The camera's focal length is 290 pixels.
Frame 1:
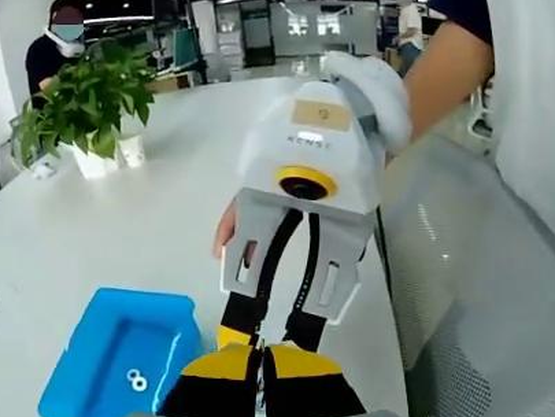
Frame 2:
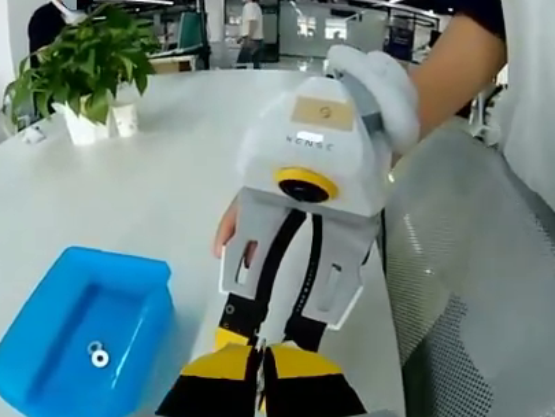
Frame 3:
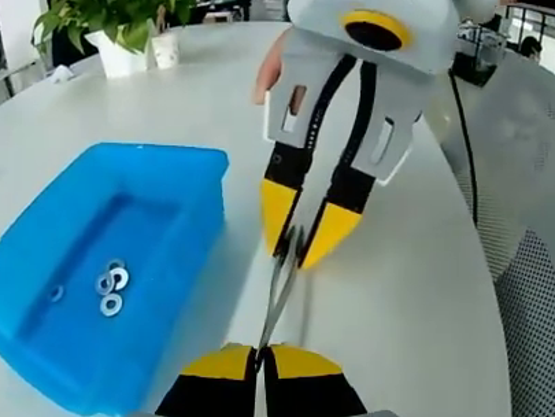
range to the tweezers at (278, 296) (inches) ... 6
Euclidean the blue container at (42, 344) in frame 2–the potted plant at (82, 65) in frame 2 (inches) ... 20
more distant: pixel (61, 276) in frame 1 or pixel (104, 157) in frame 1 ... pixel (104, 157) in frame 1
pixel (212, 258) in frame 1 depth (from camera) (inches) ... 15
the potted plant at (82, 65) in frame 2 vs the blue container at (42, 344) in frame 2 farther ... potted plant
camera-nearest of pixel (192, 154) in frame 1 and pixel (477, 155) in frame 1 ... pixel (477, 155) in frame 1
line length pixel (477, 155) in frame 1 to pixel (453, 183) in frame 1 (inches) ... 2
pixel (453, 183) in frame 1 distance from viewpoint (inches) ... 12
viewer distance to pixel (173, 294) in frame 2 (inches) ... 10
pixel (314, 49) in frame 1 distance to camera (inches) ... 210
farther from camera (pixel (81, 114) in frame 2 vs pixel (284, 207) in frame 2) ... pixel (81, 114) in frame 2
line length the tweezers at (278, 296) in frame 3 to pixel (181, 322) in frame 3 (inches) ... 2
